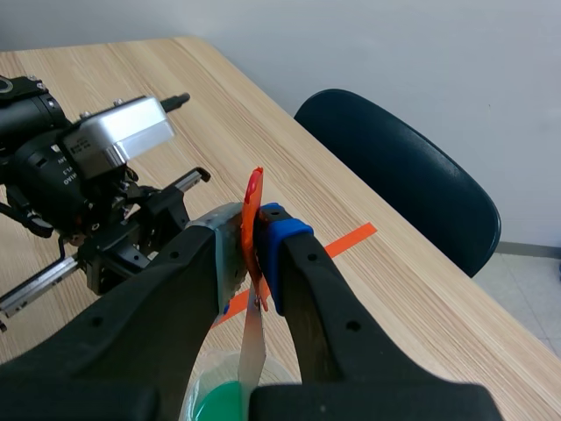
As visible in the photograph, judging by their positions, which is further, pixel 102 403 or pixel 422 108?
pixel 422 108

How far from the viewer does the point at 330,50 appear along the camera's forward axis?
2.831 ft

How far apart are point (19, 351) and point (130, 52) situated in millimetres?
618

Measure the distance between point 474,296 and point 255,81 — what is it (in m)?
0.726

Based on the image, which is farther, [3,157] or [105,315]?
[3,157]

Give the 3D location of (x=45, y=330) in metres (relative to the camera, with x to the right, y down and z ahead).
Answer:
(-0.242, 0.122, 0.339)

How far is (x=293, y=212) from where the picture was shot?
518 mm

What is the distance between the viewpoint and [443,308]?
460 mm

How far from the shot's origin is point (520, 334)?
0.457m

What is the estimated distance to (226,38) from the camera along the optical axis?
32.74 inches

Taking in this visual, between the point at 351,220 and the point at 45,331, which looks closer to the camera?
the point at 45,331

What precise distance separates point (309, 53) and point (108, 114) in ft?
2.537

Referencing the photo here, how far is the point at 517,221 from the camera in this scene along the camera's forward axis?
4.651ft

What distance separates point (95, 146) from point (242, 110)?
49.7cm

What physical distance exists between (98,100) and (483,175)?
3.945 ft

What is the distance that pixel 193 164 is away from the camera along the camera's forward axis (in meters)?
0.539

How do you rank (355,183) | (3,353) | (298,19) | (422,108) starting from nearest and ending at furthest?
(3,353) → (355,183) → (298,19) → (422,108)

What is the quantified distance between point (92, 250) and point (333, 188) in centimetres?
41.5

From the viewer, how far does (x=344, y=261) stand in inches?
18.73

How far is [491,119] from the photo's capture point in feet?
3.397

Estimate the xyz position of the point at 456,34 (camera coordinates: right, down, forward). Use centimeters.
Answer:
(42.1, -43.2, 84.0)

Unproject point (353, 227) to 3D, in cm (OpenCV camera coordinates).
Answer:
(10.2, 2.9, 52.2)

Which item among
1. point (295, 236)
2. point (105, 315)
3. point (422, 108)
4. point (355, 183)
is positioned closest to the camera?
point (105, 315)
